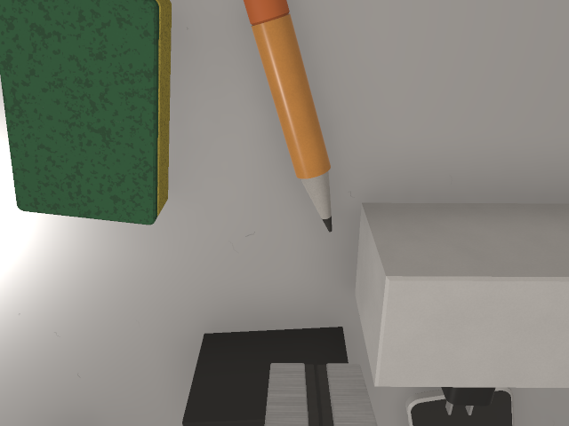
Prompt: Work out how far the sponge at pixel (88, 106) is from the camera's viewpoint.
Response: 21.8 cm.

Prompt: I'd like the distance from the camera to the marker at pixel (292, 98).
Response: 22.8 cm.

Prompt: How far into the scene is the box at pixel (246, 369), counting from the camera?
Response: 27.8 cm.

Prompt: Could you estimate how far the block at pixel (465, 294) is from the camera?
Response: 20.3 cm.

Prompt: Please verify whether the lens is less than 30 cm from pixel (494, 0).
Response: Yes.

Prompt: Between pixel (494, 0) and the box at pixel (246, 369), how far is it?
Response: 23.1 cm.

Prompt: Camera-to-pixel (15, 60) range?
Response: 21.0 cm.

